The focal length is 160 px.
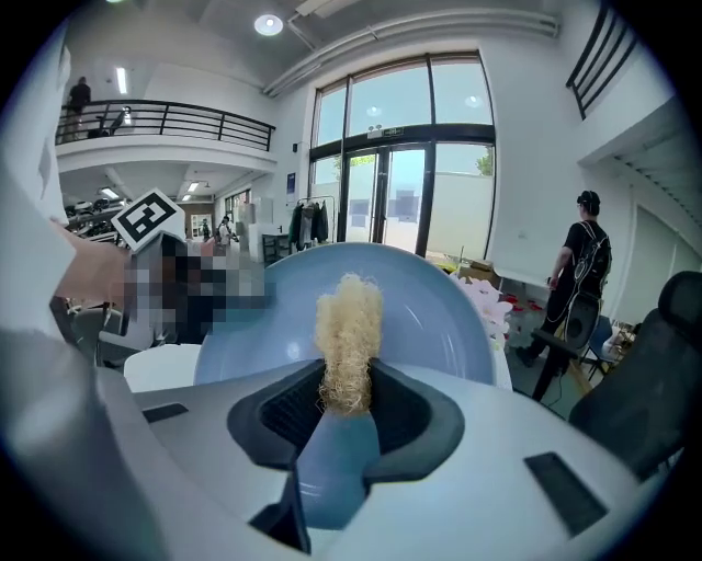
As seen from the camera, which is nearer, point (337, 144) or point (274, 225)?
point (337, 144)

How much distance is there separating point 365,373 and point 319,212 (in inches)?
126.01

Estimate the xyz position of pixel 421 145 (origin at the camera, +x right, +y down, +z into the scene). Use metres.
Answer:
(1.171, -2.101, 2.087)

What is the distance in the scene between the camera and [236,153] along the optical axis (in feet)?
8.948

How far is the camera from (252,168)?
3.174 metres

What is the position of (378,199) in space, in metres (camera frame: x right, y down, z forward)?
(0.538, -1.345, 2.698)

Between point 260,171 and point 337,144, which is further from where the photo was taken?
point 260,171

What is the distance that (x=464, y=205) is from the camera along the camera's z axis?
1.997 meters

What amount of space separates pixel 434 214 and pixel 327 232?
6.245ft

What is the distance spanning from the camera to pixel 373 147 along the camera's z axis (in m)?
2.484

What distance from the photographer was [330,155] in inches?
115.01

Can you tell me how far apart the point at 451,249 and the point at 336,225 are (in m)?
2.110

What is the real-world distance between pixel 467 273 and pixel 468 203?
1.102m

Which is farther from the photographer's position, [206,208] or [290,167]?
[206,208]

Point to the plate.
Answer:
[438, 318]

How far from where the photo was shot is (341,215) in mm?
3106

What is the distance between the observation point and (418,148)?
6.998 ft

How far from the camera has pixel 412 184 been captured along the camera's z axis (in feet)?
7.703

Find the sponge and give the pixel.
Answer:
(348, 330)
